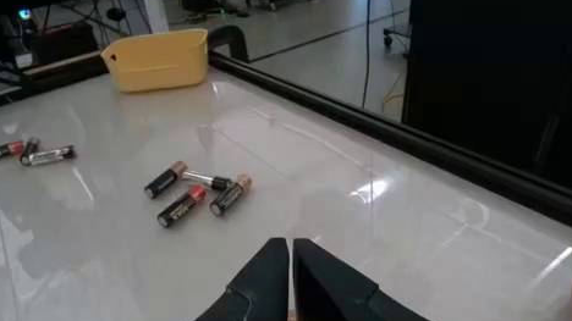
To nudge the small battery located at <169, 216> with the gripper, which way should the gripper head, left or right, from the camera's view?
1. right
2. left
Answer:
2
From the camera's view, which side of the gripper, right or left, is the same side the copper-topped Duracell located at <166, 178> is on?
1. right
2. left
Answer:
2
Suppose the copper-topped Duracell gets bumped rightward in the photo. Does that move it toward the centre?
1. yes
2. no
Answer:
1
